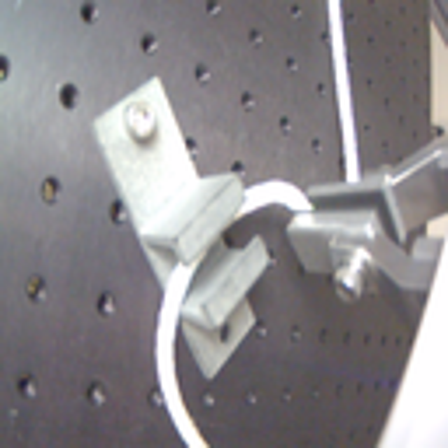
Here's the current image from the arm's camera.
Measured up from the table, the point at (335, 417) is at 0.0 inches.
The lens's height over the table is 4.8 inches.
